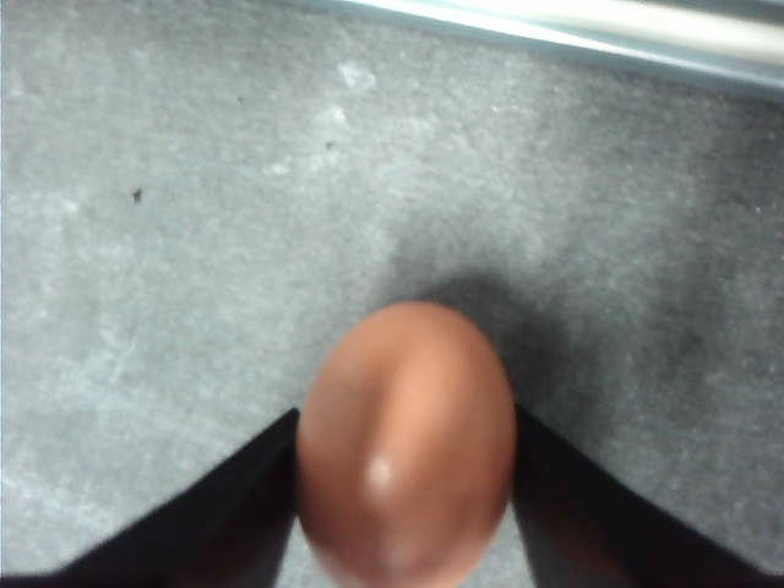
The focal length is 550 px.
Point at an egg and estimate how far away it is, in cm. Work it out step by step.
Location: (407, 431)
Edges: (297, 445), (515, 445)
Size in pixels = 515 - 297 = 218 px
True size ≈ 3.8 cm
Depth = focal length * true size / size in pixels = 550 * 3.8 / 218 = 9.6 cm
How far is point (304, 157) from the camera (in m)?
0.143
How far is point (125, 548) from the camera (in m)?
0.071
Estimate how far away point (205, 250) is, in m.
0.148
